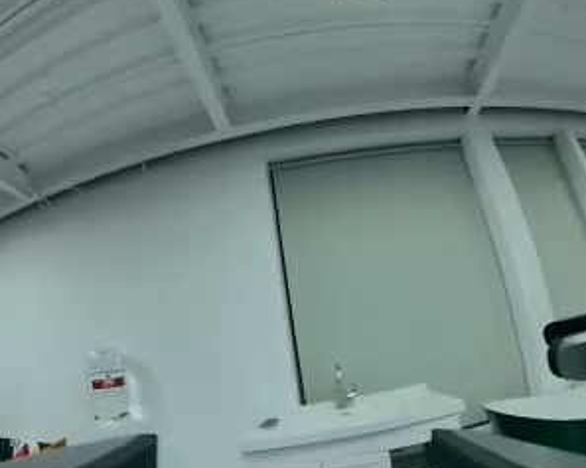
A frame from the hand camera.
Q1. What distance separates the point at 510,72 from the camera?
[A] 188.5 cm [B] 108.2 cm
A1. [A]

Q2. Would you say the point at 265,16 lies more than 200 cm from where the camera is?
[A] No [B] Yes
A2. [A]

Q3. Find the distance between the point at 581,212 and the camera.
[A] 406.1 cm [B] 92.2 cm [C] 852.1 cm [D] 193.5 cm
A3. [D]

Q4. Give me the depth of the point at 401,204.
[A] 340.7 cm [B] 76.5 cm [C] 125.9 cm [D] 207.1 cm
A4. [D]

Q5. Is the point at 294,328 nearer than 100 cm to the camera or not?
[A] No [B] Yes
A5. [A]

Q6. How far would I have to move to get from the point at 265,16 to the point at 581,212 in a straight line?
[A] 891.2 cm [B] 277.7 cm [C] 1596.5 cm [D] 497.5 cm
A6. [B]

